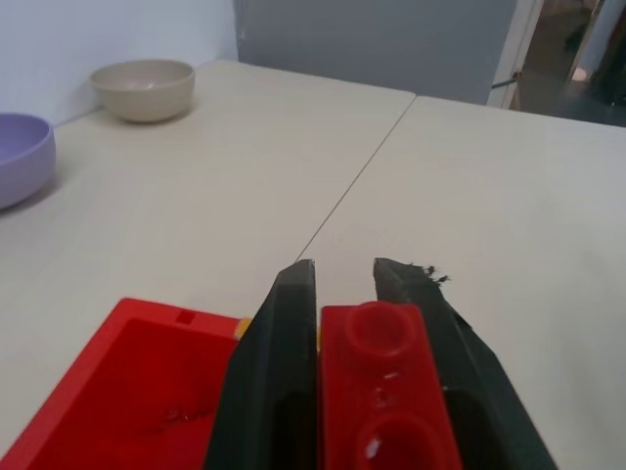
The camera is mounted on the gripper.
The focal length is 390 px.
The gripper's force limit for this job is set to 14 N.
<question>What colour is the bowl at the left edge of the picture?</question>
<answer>Light purple</answer>
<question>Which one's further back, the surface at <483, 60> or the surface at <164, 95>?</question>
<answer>The surface at <483, 60></answer>
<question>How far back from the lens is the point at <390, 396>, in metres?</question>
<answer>0.056 meters</answer>
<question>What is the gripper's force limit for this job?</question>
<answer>14 N</answer>
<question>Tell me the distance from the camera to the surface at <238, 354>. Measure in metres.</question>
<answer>0.067 meters</answer>
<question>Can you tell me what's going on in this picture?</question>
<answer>A gripper with dark fingers holds a shiny red object over a pale tabletop, with a red container beside it and two bowls further back.</answer>
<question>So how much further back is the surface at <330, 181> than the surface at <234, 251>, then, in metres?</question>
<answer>0.092 meters</answer>
